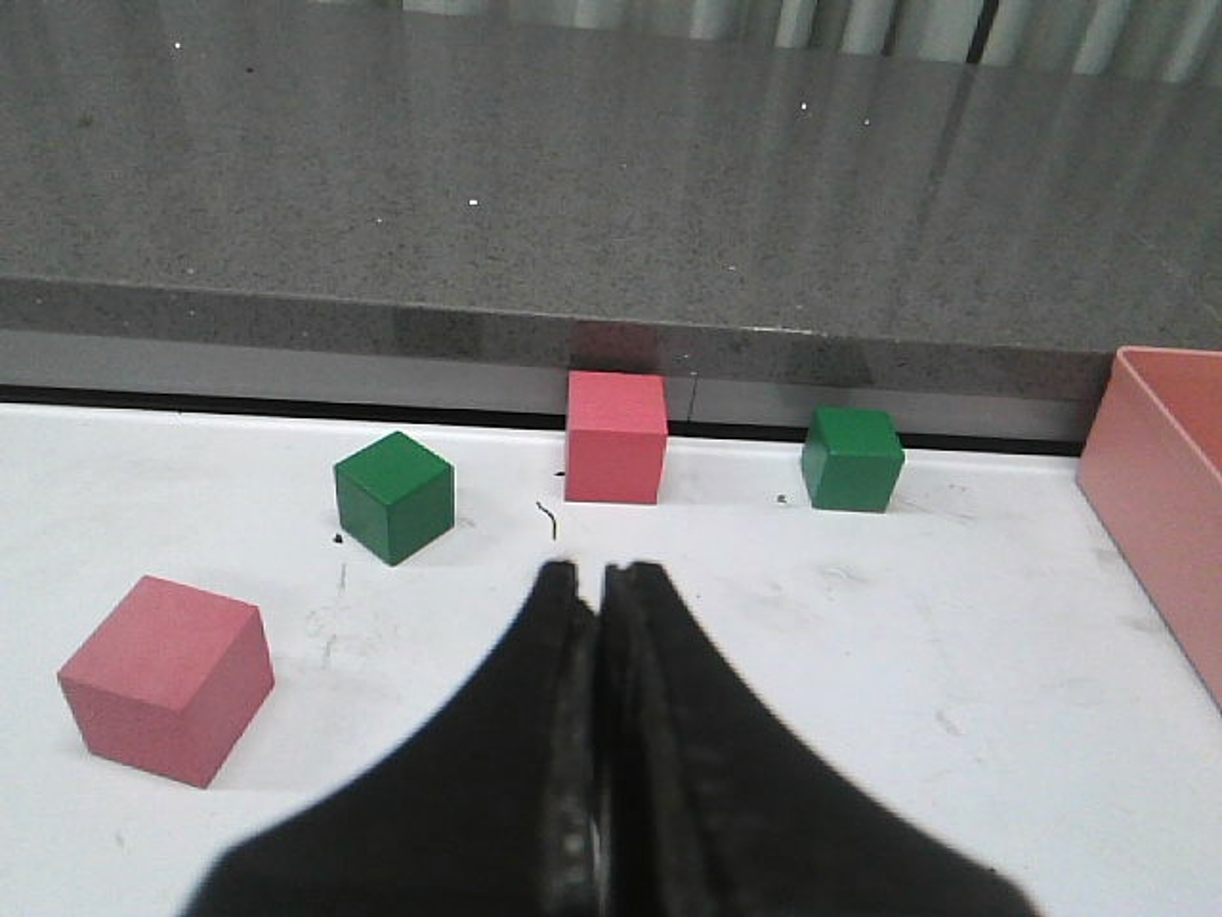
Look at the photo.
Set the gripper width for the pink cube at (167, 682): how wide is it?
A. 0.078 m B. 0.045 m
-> A. 0.078 m
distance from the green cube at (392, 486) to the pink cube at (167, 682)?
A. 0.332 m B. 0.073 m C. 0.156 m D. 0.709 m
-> C. 0.156 m
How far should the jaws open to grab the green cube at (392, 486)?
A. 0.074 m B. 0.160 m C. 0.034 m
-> A. 0.074 m
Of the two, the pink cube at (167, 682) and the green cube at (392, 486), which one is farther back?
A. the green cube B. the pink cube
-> A. the green cube
